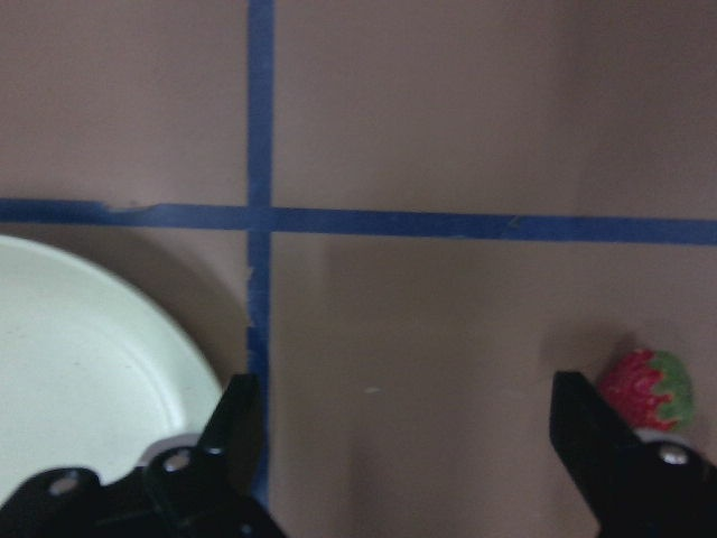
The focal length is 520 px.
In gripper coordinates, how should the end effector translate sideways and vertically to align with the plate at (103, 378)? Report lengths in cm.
12.5 cm left, 2.1 cm down.
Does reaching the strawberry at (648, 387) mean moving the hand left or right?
Right.
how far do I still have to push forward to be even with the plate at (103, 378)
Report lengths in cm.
5.7 cm.
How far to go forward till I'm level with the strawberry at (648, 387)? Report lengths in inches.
1.3 in.
